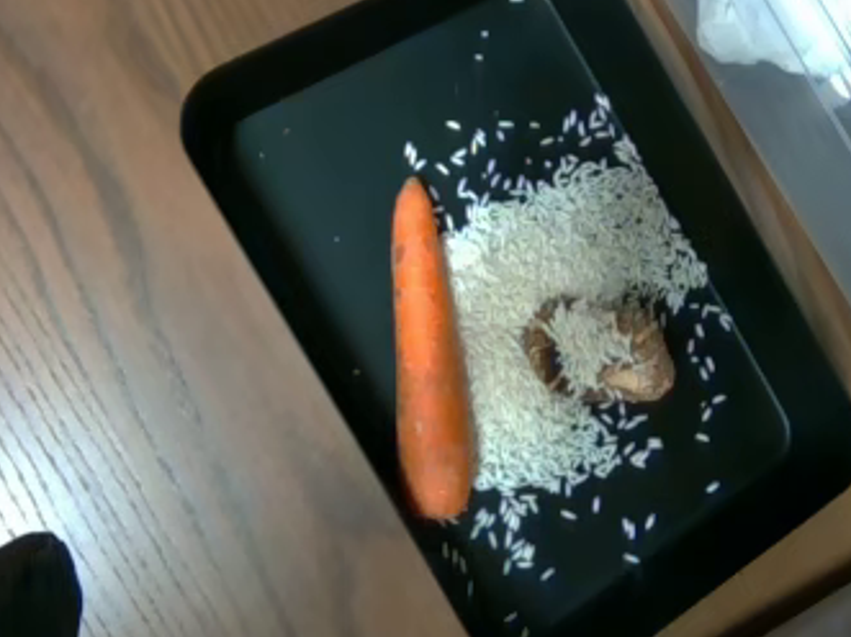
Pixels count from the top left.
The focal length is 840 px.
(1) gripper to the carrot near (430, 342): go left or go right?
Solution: My answer: left.
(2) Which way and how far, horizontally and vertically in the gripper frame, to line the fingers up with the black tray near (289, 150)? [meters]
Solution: You'd move 0.077 m left and 0.032 m down.
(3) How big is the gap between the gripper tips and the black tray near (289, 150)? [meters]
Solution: 0.278 m, roughly.
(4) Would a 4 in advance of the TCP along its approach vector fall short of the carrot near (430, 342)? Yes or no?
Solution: yes
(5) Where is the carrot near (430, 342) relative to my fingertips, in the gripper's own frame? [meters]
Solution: You'd move 0.017 m left, 0.096 m down and 0.216 m forward.
